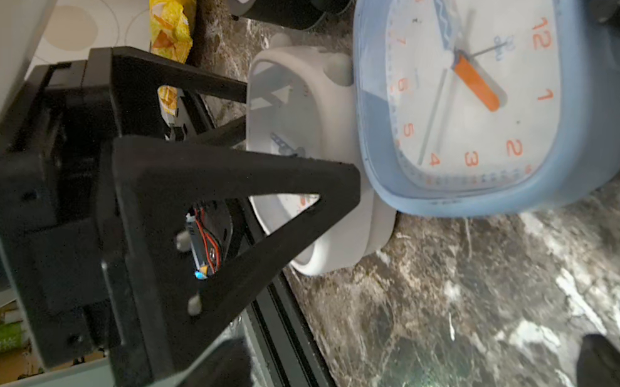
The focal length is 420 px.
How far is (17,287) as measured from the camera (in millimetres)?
139

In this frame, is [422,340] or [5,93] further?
[422,340]

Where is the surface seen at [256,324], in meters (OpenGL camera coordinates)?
(-0.033, -0.085, -0.341)

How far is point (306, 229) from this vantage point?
16.0 centimetres

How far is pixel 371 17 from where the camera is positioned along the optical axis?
0.496 feet

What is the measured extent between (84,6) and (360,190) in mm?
572

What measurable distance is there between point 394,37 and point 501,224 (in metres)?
0.077

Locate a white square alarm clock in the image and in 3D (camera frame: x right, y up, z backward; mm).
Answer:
[306, 111], at (0, 32, -179)

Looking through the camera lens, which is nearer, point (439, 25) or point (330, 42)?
point (439, 25)

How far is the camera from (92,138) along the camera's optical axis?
17.5 centimetres

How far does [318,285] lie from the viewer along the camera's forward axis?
10.45 inches

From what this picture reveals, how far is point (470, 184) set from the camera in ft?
0.410

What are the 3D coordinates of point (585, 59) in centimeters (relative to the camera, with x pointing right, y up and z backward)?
(6.2, 2.8, -8.2)

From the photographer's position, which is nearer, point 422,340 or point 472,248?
point 472,248

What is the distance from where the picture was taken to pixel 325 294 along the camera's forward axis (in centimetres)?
26.0

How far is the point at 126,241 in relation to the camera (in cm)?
12.9

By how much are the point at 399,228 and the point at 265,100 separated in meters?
0.086

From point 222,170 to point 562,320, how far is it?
115mm

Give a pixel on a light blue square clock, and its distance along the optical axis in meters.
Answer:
[476, 54], 0.118 meters
